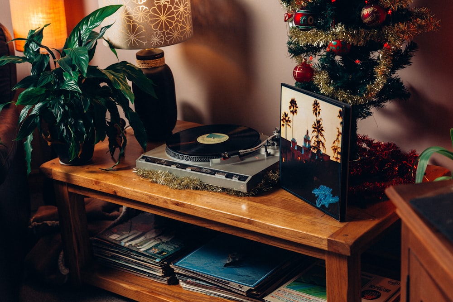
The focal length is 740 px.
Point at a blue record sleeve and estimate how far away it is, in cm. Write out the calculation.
Pixel: (236, 260)
Opposite edges: (175, 262), (291, 257)
Apparent size = sqrt((291 - 175)^2 + (262 - 257)^2) = 116 px
Actual size: about 34.3 cm
Depth = focal length * actual size / apparent size = 740 * 34.3 / 116 = 218.8 cm
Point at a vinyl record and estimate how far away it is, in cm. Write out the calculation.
Pixel: (210, 142)
Opposite edges: (166, 148), (258, 135)
Apparent size = sqrt((258 - 166)^2 + (148 - 135)^2) = 93 px
Actual size: about 28.0 cm
Depth = focal length * actual size / apparent size = 740 * 28.0 / 93 = 222.8 cm
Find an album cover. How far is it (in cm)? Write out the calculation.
Pixel: (315, 149)
Opposite edges: (304, 90), (326, 213)
Apparent size = sqrt((326 - 304)^2 + (213 - 90)^2) = 125 px
Actual size: about 31.5 cm
Depth = focal length * actual size / apparent size = 740 * 31.5 / 125 = 186.5 cm
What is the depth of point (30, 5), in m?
2.789
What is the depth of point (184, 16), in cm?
231.3
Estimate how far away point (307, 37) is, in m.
1.926
